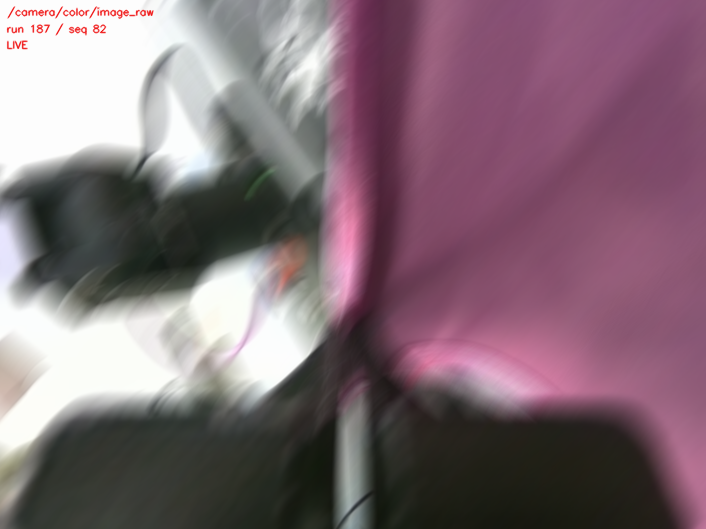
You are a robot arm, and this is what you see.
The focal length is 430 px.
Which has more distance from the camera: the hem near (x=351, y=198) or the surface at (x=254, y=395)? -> The surface at (x=254, y=395).
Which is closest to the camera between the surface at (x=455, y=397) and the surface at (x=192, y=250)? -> The surface at (x=455, y=397).
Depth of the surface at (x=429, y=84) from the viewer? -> Around 0.135 metres.
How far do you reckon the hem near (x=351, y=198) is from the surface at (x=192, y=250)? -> Around 0.179 metres.
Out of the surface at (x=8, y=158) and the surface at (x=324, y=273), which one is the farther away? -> The surface at (x=8, y=158).
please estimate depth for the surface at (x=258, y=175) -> Around 0.302 metres.
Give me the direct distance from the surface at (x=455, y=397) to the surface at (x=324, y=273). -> Around 0.115 metres.
